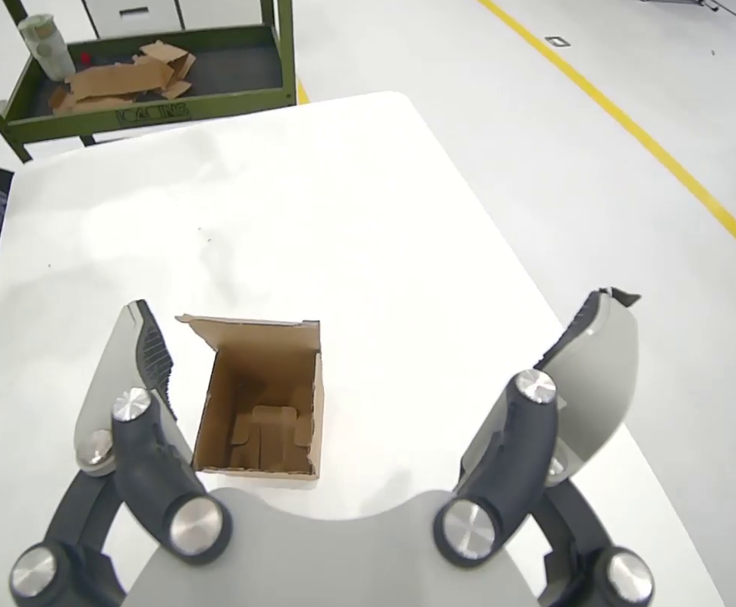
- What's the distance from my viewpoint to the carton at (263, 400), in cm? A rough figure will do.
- Around 33 centimeters.
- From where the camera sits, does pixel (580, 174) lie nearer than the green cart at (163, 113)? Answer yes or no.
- No
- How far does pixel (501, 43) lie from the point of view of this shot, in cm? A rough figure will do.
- I'd say 170 centimeters.
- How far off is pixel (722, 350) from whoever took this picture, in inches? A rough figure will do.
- It's about 45 inches away.
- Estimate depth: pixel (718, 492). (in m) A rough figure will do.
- 0.94 meters or so.
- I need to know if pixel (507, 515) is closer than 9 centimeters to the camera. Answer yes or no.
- Yes
